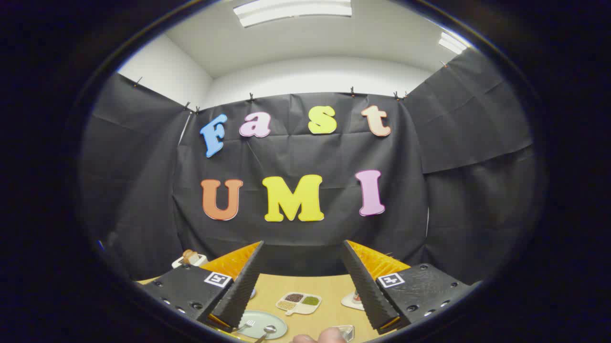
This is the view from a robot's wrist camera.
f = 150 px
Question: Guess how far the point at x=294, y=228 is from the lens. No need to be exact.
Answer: I'd estimate 815 millimetres.

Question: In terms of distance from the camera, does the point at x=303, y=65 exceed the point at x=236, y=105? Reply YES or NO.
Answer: YES

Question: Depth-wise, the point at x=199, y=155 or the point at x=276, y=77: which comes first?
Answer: The closer one is the point at x=199, y=155.

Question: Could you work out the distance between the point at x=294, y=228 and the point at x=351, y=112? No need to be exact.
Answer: It's about 923 millimetres.

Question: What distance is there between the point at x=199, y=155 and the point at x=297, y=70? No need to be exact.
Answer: 1215 millimetres or so.

